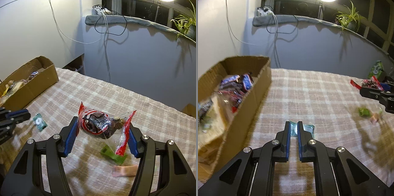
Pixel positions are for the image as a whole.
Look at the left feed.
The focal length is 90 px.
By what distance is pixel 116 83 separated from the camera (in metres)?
0.75

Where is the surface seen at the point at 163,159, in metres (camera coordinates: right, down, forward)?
(0.056, 0.055, 0.051)

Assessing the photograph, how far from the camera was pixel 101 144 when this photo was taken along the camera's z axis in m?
0.16

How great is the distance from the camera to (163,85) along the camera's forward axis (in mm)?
532

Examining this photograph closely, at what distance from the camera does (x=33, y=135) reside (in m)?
0.17

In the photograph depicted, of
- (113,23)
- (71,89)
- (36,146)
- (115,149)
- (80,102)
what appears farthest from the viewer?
(113,23)

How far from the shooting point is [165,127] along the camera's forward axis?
166 mm

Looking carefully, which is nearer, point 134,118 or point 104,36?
point 134,118

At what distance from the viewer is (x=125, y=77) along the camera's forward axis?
0.67 metres

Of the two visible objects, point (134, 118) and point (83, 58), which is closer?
point (134, 118)

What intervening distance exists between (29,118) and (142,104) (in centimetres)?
26.9

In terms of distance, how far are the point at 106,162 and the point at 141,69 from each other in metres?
0.59

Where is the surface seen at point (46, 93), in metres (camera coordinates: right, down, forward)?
(-0.154, -0.012, 0.248)

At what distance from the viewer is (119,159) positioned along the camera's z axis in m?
0.14

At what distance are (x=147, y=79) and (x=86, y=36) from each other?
0.55m

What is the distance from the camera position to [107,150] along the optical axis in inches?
5.88

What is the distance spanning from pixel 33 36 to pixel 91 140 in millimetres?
494
